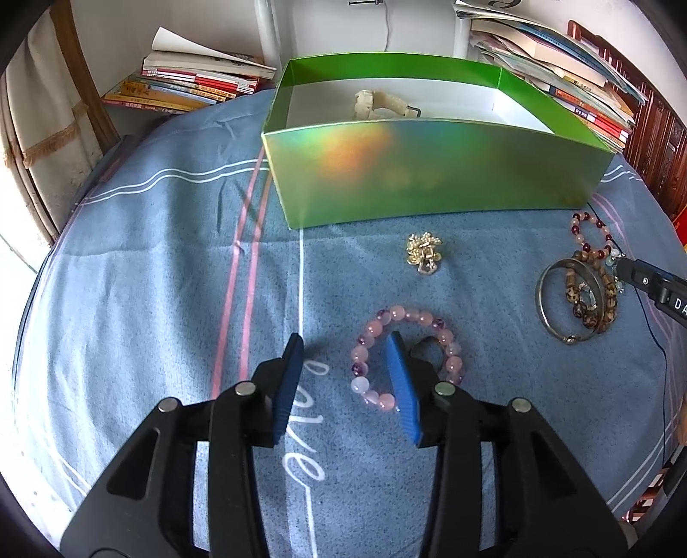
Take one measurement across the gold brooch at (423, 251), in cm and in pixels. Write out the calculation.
Actual size ≈ 2.5 cm
Endpoints: (423, 274), (424, 232)
Apparent size = √((424 - 423)² + (274 - 232)²) = 42 px
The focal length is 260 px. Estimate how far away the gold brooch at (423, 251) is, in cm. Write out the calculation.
Distance = focal length · actual size / apparent size = 260 · 2.5 / 42 = 15.5 cm
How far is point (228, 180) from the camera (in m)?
0.214
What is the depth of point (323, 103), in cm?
26.5
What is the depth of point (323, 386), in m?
0.120
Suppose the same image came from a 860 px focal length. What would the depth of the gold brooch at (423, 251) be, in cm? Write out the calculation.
Distance = focal length · actual size / apparent size = 860 · 2.5 / 42 = 51.2 cm
